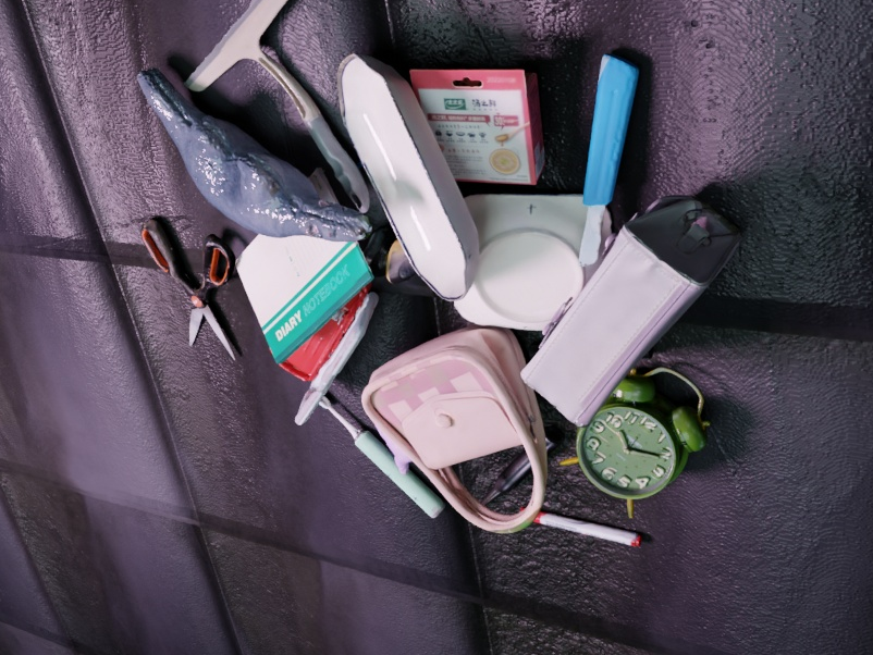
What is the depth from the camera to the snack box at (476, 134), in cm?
96.9
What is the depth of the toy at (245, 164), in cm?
112.4
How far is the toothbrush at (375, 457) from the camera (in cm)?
131.5
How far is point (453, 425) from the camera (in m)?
1.09
